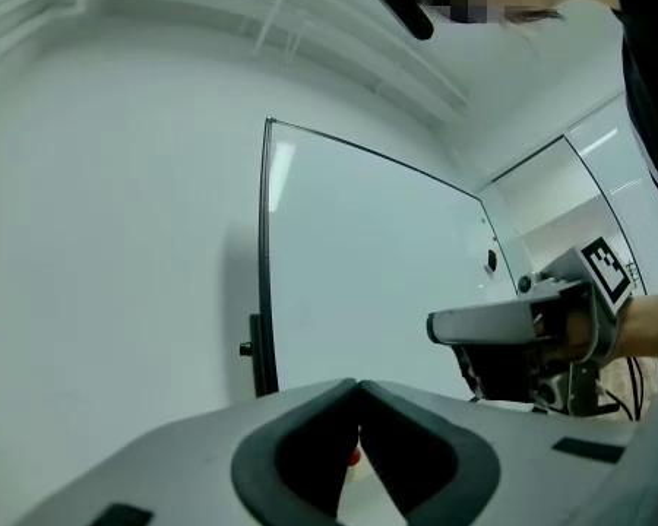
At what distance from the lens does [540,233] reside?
1905mm

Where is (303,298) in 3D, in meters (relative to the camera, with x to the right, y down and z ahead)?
(-0.048, 0.066, 0.405)

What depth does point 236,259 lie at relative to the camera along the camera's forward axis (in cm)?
65.5

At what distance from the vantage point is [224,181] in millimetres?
740

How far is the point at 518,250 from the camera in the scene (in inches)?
53.71

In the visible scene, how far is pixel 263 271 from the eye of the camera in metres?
0.394

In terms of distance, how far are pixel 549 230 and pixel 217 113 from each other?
126.15 inches

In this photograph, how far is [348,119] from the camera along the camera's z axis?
1.342 meters

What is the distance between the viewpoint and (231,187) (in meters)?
0.745

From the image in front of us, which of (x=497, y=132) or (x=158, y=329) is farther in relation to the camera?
(x=497, y=132)

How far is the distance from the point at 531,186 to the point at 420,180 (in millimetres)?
1893

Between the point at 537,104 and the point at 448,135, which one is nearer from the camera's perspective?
the point at 537,104

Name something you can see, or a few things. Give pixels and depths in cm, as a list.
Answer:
- post [265, 263]: 40.1 cm
- board [372, 263]: 50.5 cm

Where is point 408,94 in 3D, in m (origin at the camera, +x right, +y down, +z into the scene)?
(0.706, -1.616, 1.713)

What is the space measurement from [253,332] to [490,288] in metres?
0.817

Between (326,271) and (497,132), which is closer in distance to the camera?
(326,271)

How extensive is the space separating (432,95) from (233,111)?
1.867 meters

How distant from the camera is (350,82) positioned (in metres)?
1.677
